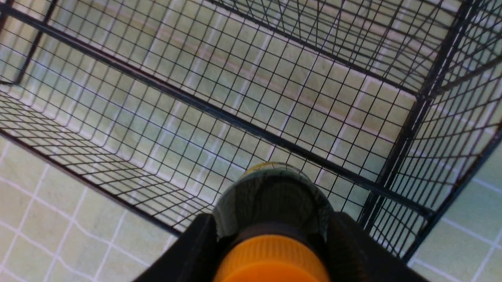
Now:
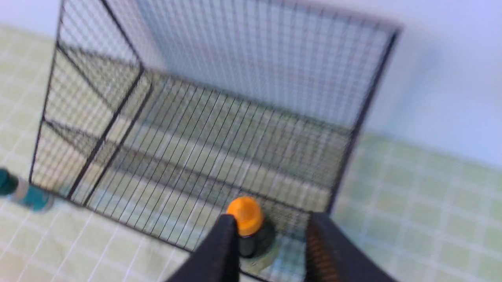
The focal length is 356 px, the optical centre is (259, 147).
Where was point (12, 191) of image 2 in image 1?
out of view
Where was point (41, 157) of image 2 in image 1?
out of view
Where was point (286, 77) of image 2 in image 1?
out of view
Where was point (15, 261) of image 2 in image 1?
out of view
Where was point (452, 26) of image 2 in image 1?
out of view
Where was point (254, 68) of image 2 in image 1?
out of view
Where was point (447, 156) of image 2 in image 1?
out of view
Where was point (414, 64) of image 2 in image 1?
out of view
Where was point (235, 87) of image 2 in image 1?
out of view
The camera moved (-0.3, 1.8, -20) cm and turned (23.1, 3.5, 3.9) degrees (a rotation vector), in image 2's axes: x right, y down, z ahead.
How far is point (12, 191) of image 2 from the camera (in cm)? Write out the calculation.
In image 1: out of view, so can't triangulate
Depth ≈ 46.7 cm
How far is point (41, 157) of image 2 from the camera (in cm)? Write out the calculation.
In image 1: out of view, so can't triangulate
Depth ≈ 56.7 cm
